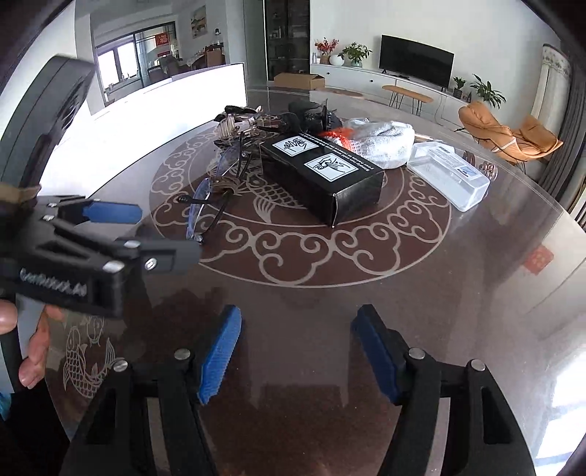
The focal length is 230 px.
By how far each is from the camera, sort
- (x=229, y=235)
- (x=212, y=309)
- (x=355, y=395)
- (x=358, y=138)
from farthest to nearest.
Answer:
(x=358, y=138), (x=229, y=235), (x=212, y=309), (x=355, y=395)

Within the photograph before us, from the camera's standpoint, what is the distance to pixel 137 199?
20.3 centimetres

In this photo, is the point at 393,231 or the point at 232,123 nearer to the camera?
the point at 393,231

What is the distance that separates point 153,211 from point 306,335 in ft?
0.601

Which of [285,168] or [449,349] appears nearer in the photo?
[449,349]

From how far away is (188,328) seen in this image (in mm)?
119

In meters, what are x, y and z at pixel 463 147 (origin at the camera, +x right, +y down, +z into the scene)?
(0.313, -0.194, 0.299)

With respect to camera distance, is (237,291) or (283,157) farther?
(283,157)

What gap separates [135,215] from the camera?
0.167 metres

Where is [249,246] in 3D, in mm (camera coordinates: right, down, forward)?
(-33, -3, 157)

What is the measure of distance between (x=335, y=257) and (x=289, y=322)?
0.177ft

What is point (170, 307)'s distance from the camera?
0.418 ft

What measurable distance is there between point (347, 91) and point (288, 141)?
9.108 ft

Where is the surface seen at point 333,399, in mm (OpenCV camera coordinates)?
(19, 75, 95)

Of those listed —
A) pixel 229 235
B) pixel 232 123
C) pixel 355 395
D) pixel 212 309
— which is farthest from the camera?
pixel 232 123

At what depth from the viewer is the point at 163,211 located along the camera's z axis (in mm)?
187

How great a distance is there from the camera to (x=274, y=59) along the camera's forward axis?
246.4cm

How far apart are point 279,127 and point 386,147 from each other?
11.1cm

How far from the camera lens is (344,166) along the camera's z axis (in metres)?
0.160

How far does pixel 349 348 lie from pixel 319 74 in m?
3.229

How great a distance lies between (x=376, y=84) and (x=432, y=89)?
2.203 ft

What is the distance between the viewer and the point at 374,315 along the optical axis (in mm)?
98

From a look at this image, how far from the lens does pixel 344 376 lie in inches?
4.03
